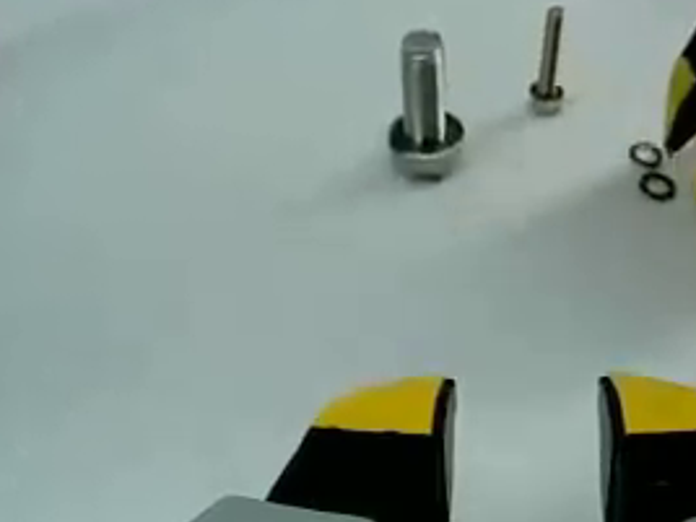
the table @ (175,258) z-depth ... 0.25 m.
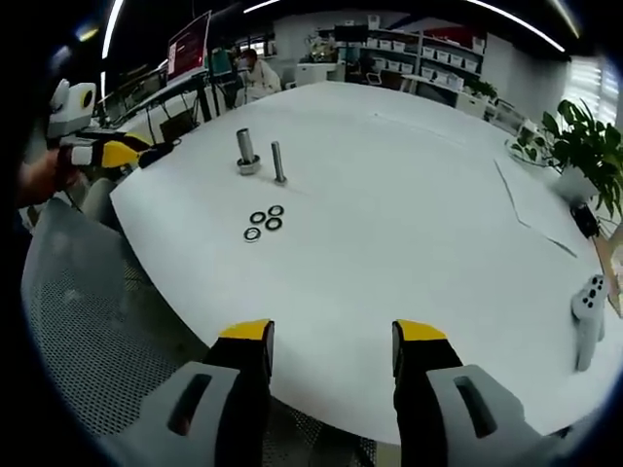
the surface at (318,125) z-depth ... 0.41 m.
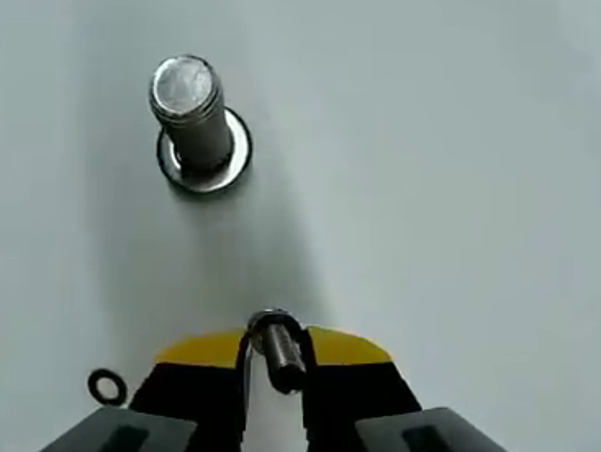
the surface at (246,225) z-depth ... 0.14 m.
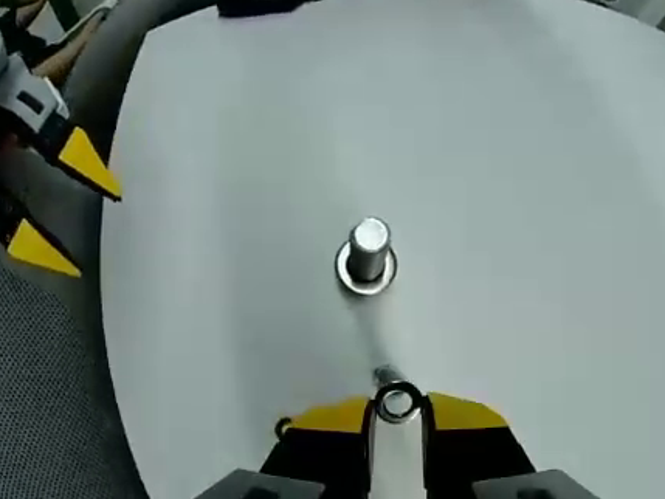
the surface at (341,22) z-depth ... 0.30 m.
